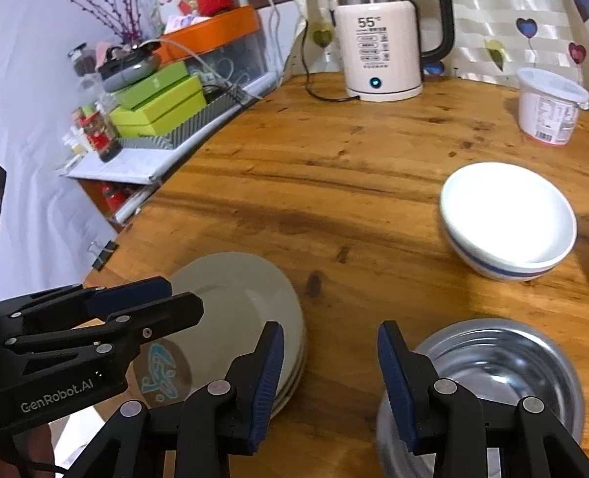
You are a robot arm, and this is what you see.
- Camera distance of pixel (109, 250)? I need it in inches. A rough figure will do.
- approx. 15 inches
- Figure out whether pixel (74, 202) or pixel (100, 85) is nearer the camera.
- pixel (100, 85)
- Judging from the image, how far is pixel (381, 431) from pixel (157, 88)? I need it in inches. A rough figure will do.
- approx. 27 inches
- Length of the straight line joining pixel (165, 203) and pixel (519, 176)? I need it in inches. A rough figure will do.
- approx. 17 inches
